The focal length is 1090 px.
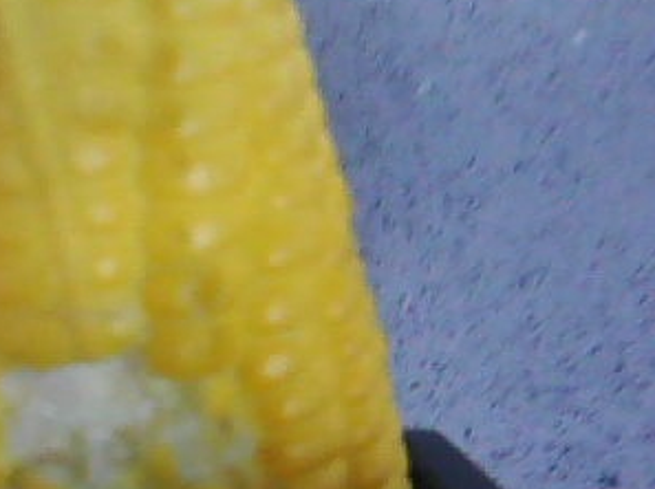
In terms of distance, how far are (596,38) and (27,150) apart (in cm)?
32.2

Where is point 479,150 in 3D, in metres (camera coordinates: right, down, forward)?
(0.048, -0.030, 0.360)

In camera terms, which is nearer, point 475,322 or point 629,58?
point 475,322

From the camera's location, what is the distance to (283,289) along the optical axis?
86 mm

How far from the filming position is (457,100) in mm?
363

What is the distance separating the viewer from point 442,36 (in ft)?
1.208

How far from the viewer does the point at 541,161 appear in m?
0.361

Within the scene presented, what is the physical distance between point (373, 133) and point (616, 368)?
0.103 m

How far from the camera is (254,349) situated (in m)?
0.085

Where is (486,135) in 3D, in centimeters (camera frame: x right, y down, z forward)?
(5.0, -3.5, 36.1)

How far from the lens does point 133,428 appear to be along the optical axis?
8.3 cm

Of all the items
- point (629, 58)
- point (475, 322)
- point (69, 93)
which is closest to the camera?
point (69, 93)

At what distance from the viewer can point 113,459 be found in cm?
8.3

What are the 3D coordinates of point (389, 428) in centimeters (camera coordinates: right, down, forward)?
(0.5, 1.6, 9.9)

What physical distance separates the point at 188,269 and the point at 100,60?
0.017m

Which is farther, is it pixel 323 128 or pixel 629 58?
pixel 629 58

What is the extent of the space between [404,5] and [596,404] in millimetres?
141

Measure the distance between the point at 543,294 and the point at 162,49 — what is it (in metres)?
0.286

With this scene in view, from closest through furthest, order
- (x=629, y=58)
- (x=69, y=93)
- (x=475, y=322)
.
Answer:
(x=69, y=93) → (x=475, y=322) → (x=629, y=58)

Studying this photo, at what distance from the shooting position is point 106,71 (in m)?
0.076

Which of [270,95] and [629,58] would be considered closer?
[270,95]

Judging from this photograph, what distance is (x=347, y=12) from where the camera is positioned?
36.7 cm
